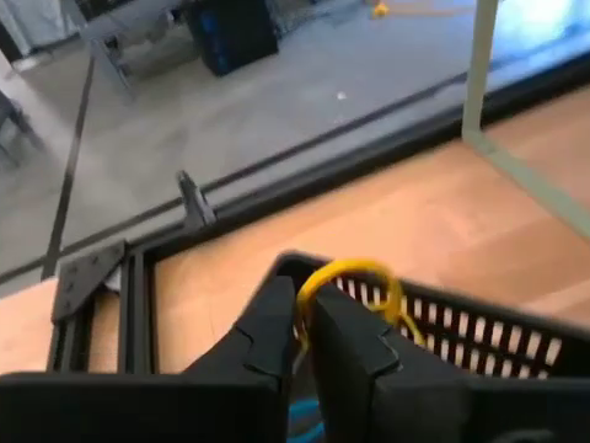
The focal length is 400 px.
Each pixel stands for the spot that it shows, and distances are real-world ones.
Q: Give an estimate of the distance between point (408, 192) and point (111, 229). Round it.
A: 1.7 metres.
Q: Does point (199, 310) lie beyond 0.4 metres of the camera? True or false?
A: False.
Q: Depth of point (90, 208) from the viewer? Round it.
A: 1.9 metres.
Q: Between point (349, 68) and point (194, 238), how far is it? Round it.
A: 2.1 metres.
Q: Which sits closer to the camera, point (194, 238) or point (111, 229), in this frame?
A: Point (194, 238).
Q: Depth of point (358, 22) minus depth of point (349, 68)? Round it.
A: 0.4 metres.
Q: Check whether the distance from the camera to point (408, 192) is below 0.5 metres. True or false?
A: True.
